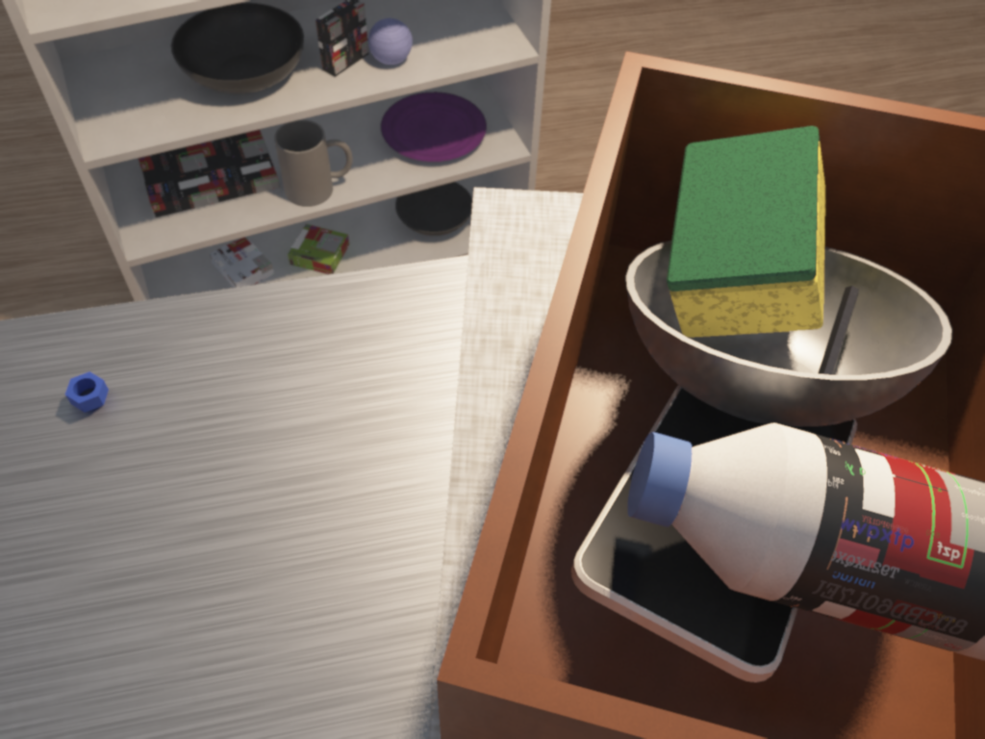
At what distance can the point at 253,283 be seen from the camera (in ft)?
5.345

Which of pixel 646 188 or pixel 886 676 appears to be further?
pixel 646 188

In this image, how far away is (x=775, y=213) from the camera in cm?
37.9

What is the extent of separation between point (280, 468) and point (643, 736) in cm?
23.6

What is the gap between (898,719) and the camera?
1.225 ft

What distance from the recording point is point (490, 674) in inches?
10.34

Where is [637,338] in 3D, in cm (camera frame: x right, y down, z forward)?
(7.5, -1.6, 48.3)

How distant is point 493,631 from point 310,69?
3.961ft

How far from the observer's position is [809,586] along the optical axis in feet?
0.976

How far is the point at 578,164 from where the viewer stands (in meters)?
1.857

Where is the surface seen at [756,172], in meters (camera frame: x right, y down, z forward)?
(0.113, -0.084, 0.398)

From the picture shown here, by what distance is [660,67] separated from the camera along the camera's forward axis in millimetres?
426

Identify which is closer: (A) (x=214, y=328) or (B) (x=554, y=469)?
(B) (x=554, y=469)

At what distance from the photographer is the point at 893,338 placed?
1.325 ft

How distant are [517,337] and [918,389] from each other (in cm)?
20.3

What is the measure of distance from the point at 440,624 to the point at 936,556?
19.7 centimetres

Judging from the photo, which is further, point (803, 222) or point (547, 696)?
point (803, 222)
